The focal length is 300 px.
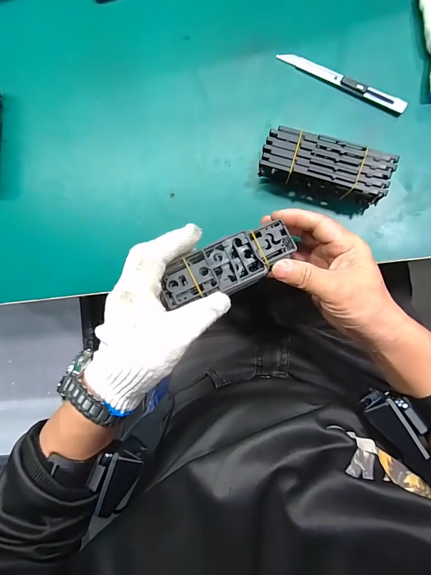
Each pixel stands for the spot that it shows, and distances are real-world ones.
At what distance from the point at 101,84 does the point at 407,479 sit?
585mm

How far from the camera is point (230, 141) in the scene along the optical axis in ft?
1.177

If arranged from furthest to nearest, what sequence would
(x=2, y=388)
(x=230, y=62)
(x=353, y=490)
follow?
(x=2, y=388) → (x=230, y=62) → (x=353, y=490)

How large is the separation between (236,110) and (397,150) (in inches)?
7.30

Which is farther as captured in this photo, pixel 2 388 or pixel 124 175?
pixel 2 388

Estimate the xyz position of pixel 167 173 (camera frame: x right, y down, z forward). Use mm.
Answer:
(-58, -139, 370)

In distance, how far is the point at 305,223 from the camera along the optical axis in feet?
0.932

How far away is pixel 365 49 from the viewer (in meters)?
0.340

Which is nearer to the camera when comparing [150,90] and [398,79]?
[398,79]

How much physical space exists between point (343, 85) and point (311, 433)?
36.4 cm

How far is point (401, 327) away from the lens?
26.7 cm

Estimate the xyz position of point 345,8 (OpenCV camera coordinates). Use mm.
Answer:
(147, -315, 342)

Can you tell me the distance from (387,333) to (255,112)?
11.05 inches

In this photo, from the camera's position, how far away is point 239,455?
0.260 metres

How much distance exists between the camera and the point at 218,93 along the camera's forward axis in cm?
36.2

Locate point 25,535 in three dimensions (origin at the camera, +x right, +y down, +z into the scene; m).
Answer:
(-0.156, 0.204, 0.248)

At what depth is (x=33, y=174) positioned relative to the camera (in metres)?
0.399

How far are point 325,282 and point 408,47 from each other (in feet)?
0.943

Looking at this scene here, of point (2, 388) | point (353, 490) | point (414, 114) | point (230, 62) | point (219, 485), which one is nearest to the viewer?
point (353, 490)

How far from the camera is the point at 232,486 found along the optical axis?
247 millimetres

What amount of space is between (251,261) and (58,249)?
12.81 inches

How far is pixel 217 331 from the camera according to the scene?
19.28 inches

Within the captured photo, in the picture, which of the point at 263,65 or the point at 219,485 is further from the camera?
the point at 263,65
